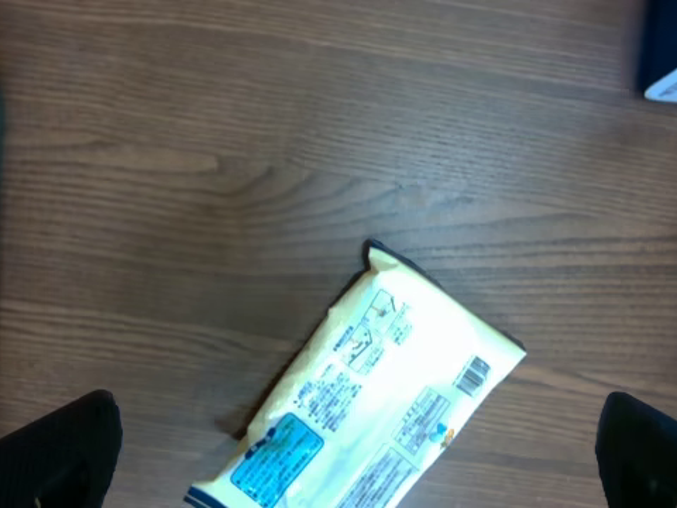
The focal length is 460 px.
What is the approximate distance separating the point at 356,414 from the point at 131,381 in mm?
168

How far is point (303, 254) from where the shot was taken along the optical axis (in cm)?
33.9

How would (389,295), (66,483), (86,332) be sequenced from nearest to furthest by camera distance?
(66,483), (389,295), (86,332)

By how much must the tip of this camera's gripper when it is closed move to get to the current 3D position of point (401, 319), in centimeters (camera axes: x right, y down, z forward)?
(4.1, 1.1, 21.9)

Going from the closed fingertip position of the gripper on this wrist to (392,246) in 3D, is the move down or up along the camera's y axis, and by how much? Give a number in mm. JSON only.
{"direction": "up", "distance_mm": 40}

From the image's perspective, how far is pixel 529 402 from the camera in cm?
35.1

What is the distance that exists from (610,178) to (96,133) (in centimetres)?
37.9

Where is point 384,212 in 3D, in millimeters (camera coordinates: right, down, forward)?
(34, -31, 338)

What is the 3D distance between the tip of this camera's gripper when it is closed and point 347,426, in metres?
0.234

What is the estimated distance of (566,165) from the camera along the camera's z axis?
1.112ft

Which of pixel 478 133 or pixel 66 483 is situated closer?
pixel 66 483

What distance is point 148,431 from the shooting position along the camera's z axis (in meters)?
0.345

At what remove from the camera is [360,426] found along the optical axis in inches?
12.26

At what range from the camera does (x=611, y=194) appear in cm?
34.1

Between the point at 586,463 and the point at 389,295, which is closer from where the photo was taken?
the point at 389,295

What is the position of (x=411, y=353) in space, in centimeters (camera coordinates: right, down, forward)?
(5.0, 6.9, 31.5)

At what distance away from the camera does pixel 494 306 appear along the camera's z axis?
1.132 feet

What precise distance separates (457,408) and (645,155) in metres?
0.238

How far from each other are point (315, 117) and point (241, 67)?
0.207 feet

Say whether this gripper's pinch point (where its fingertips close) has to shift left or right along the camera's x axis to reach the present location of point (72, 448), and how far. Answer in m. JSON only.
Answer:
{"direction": "left", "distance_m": 0.047}

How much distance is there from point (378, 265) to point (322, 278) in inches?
1.86

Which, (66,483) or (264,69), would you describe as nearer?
(66,483)

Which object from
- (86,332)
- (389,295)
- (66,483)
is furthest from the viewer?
(86,332)

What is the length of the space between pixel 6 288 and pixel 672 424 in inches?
15.52

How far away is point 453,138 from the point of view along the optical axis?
336 mm

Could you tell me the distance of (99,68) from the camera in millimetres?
327

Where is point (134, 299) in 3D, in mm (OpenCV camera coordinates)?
(-149, 34, 338)
